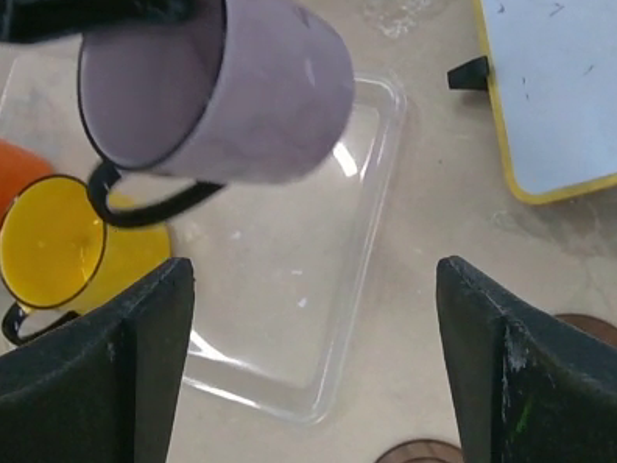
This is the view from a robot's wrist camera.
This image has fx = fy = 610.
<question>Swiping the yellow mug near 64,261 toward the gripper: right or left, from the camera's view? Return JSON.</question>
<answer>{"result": "right"}</answer>
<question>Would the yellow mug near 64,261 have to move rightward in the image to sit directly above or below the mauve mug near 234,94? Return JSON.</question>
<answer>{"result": "yes"}</answer>
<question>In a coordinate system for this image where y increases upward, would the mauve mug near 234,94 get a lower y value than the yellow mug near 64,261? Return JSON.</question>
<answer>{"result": "no"}</answer>
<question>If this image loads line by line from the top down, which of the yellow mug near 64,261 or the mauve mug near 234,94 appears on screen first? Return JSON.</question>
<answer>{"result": "the mauve mug"}</answer>
